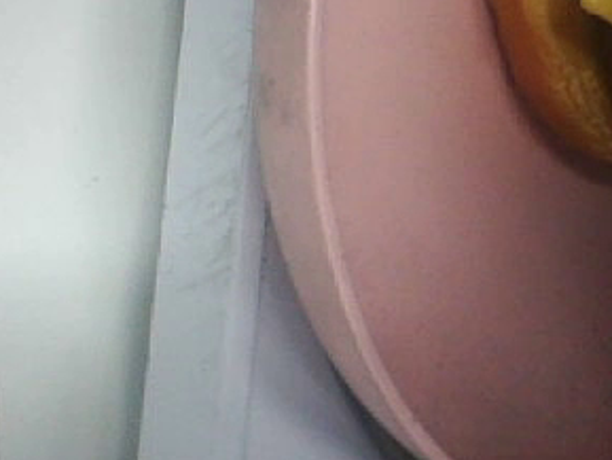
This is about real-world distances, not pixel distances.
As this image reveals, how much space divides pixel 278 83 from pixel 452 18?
0.225 feet

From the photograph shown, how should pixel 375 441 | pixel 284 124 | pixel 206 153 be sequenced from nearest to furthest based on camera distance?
pixel 284 124
pixel 206 153
pixel 375 441

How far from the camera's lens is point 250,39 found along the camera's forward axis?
8.19 inches

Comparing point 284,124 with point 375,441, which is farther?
point 375,441

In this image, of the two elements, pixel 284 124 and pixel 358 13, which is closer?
pixel 284 124

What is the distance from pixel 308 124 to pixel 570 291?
12.1cm

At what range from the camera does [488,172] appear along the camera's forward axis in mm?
256

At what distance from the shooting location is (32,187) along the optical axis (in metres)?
0.24

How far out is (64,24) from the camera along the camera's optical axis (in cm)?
23.6

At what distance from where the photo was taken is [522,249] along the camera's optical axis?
0.870 ft

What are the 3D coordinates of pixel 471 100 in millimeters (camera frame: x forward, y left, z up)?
(250, -39, 31)

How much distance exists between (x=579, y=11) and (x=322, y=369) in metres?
0.10

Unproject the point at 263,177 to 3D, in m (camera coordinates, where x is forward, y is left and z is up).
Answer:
(0.211, 0.008, 0.011)

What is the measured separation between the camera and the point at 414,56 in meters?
0.24

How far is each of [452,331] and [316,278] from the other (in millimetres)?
65

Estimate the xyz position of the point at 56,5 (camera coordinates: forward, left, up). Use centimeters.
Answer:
(23.5, 5.6, 5.1)

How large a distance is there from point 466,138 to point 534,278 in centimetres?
4.2

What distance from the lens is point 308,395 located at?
0.786 feet

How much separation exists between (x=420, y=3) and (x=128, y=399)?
0.12 metres

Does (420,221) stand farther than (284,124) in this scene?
Yes

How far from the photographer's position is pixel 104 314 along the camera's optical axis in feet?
0.82

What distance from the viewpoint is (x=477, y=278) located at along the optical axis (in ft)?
0.84

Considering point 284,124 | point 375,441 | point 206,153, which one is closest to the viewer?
point 284,124
